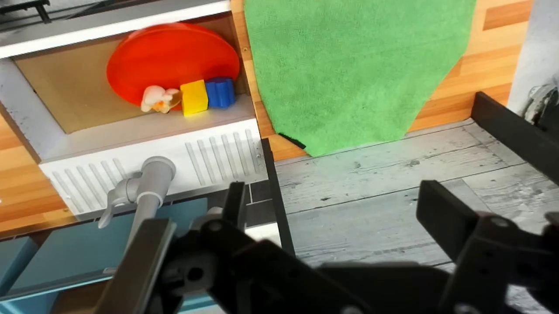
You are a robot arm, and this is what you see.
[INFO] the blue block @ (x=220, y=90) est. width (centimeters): 4.1
